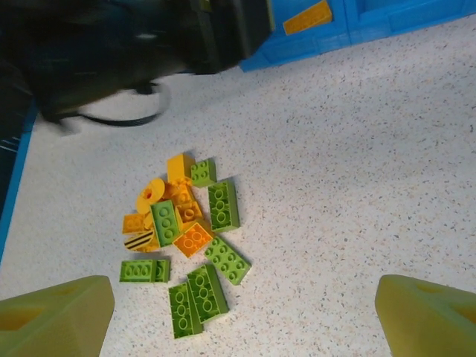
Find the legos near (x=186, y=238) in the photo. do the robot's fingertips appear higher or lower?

In the photo, the robot's fingertips appear lower than the legos near (x=186, y=238).

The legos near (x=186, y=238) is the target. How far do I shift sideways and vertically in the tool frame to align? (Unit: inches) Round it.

Move 3 in to the left and 7 in down.

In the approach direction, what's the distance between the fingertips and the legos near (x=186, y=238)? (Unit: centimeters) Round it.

Something like 25 cm.

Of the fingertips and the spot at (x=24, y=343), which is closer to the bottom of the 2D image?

The spot at (x=24, y=343) is nearer the bottom of the 2D image than the fingertips.

